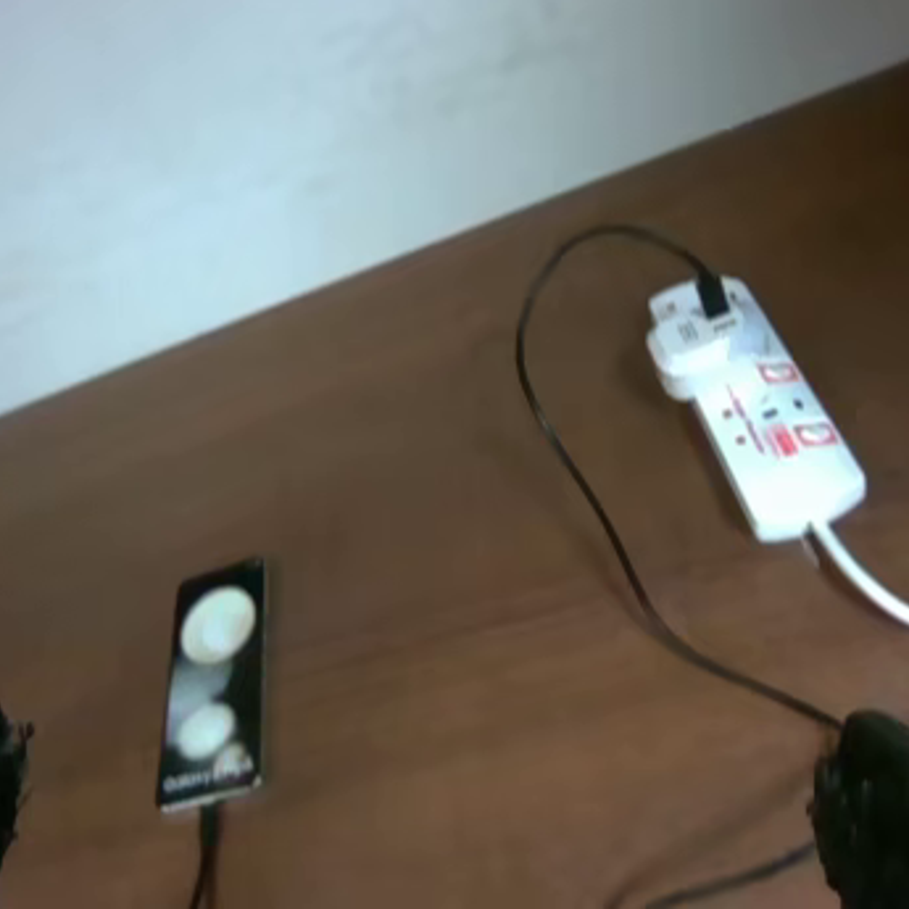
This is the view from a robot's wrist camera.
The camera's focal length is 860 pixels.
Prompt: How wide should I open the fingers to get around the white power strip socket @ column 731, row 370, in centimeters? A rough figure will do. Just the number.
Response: 7

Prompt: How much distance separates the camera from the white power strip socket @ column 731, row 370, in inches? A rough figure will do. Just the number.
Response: 21

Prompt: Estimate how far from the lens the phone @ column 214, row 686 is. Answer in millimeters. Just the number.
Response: 548

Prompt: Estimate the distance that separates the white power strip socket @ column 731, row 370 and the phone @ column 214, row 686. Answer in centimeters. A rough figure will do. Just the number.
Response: 38

